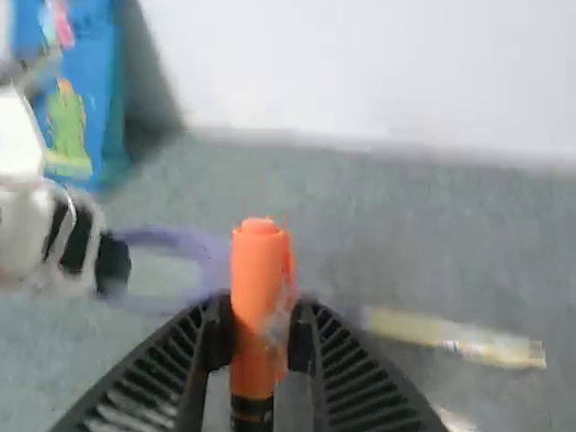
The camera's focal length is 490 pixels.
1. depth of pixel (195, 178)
The camera is 0.667 meters from pixel (195, 178).
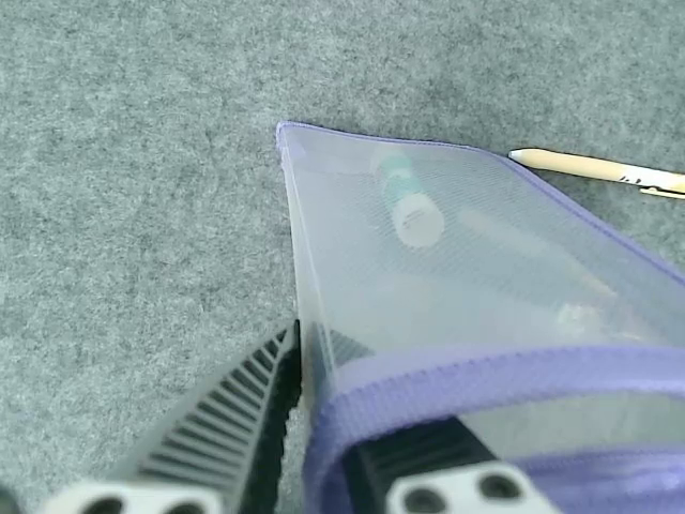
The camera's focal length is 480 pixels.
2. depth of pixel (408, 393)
The camera is 0.086 meters from pixel (408, 393).
